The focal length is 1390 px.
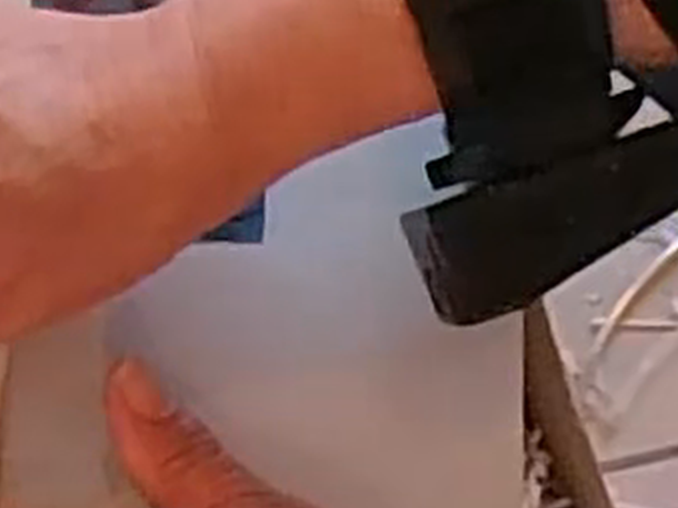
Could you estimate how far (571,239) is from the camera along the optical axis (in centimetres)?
30.7

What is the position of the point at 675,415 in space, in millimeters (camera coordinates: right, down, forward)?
(191, 93, 828)

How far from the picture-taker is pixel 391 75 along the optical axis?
279 mm

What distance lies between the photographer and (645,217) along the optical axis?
308 millimetres

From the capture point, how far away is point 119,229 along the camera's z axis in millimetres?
277

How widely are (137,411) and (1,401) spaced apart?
36mm

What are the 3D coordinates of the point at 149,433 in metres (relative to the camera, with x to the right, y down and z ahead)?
(-0.043, 0.040, 0.309)

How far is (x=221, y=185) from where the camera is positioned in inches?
11.05

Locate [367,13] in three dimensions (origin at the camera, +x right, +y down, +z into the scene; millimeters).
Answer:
(5, -47, 276)

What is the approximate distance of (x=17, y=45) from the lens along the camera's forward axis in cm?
28.2

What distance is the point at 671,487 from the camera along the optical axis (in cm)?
80.7

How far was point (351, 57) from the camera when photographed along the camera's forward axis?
10.89 inches

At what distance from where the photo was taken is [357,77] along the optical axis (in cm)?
27.8
